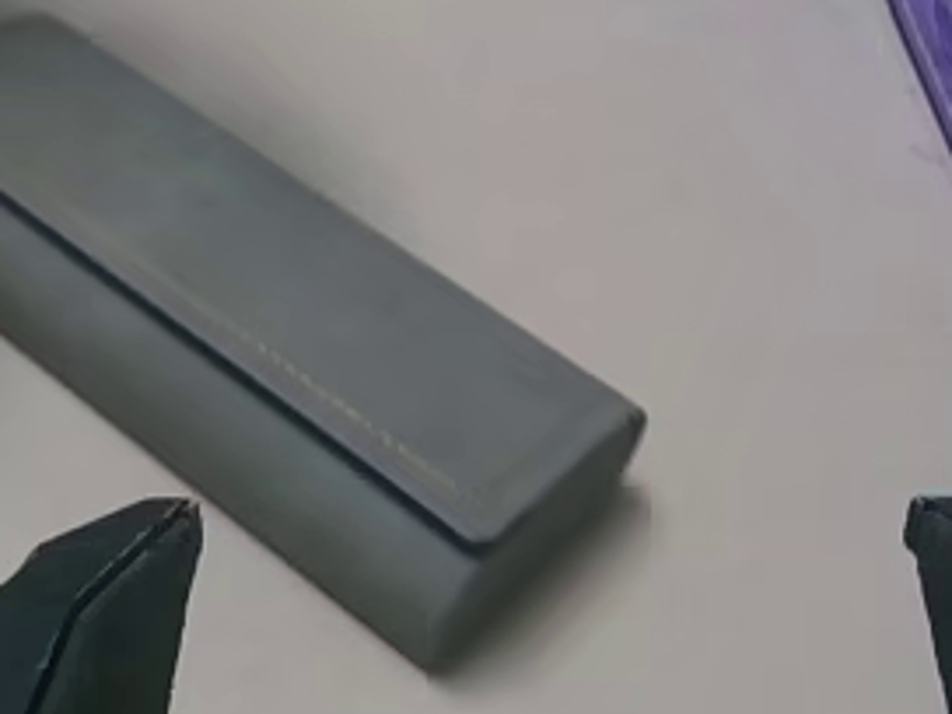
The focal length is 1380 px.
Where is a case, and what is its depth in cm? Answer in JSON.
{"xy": [236, 327], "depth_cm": 23.1}
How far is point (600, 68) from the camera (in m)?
0.36
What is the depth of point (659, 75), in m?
0.36
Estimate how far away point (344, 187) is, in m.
0.30
